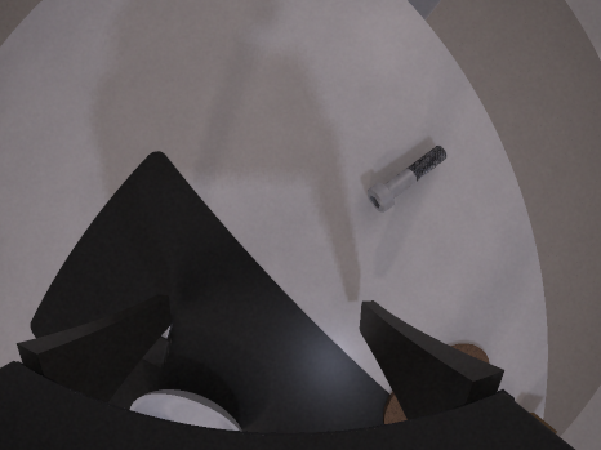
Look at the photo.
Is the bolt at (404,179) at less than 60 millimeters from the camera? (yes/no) No.
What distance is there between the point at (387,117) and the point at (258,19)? 107 millimeters.
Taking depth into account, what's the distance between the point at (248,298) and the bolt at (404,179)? 110 millimeters.
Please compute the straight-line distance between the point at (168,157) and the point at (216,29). 93 millimeters.
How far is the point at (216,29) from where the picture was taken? 134 millimeters.
